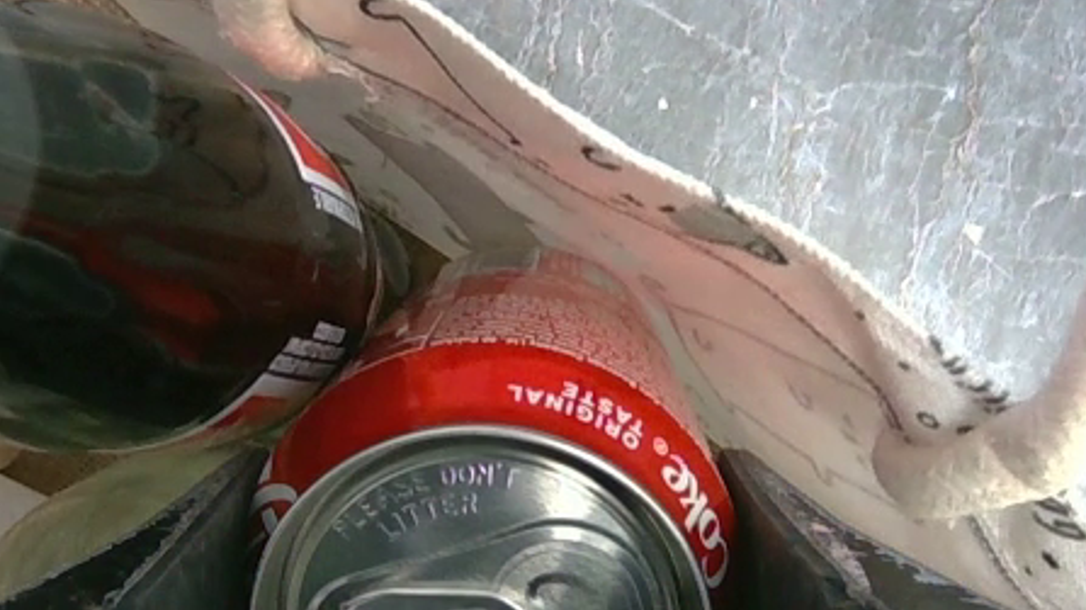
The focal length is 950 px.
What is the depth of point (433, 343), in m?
0.117
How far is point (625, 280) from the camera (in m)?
0.171
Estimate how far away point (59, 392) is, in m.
0.101
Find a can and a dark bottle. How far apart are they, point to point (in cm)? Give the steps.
Can: at (491, 518), depth: about 10.6 cm
Dark bottle: at (6, 212), depth: about 8.4 cm
Gap across the image: about 5.3 cm
Depth gap = 10.6 - 8.4 = 2.2 cm
Distance = sqrt(gap across the image^2 + depth gap^2) = sqrt(5.3^2 + 2.2^2) = 5.7 cm
